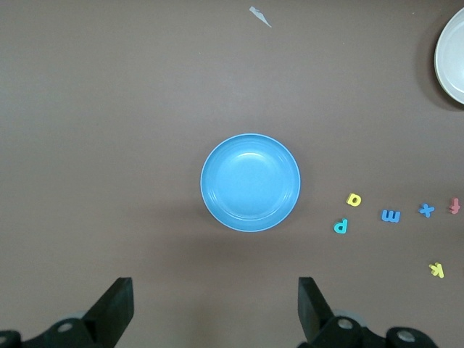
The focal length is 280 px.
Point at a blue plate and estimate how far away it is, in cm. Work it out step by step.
Pixel: (250, 173)
Edges: (200, 182), (299, 182)
Size in the image = 299 - 200 = 99 px
Real size ≈ 19.6 cm
Distance from the camera = focal length * real size / size in the image = 280 * 19.6 / 99 = 55.4 cm
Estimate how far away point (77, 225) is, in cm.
59.7
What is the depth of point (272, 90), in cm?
55.8
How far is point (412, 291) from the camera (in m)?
0.61
